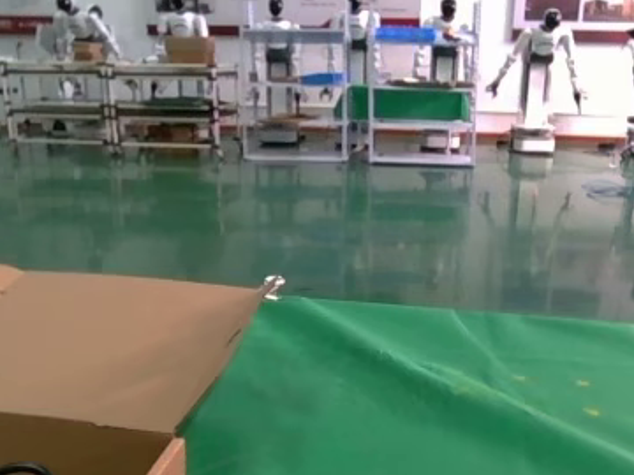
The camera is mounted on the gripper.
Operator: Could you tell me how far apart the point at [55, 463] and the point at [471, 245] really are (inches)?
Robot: Estimated: 115.3 inches.
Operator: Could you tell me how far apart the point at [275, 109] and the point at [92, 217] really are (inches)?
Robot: Estimated: 76.6 inches.
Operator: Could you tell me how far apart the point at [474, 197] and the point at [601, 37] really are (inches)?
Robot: Estimated: 79.8 inches.
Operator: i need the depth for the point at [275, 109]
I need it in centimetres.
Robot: Somewhere near 524.7 centimetres.
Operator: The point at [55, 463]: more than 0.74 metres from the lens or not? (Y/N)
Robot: N
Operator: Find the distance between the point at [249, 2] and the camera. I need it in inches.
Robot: Around 222.7 inches.
